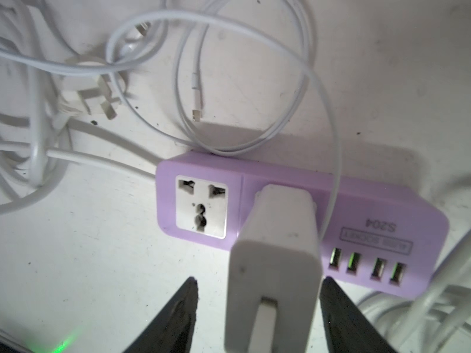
If this shot were displayed mirrored, like a selfie preview, is the white plug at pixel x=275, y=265 on the right or left of the purple power strip? -> right
If this photo were flipped top-to-bottom, which side of the white plug would the purple power strip be on: right or left? -> right
Would the white plug need a longer hook than the purple power strip to pull it in to the camera? -> no
Would a depth camera at this viewpoint give the white plug a lesser depth reading than the purple power strip? -> yes
